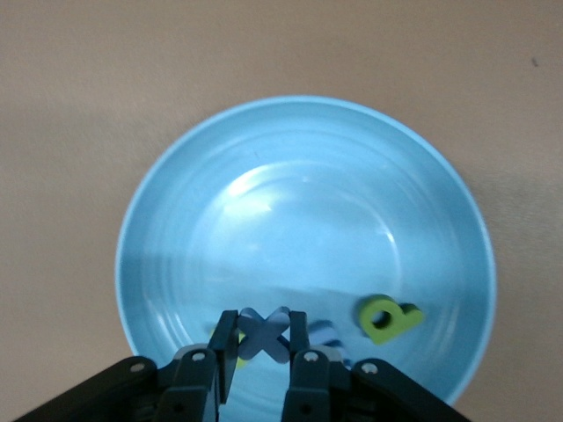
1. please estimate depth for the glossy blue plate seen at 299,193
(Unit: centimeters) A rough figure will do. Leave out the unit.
20
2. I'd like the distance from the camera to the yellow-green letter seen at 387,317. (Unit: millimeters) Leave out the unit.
194
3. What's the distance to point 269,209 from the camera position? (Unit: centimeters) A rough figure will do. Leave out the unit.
20
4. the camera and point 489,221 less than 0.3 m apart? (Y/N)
Y
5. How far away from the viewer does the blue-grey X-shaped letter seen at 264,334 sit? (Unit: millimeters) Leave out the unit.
149
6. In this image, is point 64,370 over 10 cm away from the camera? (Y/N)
Y
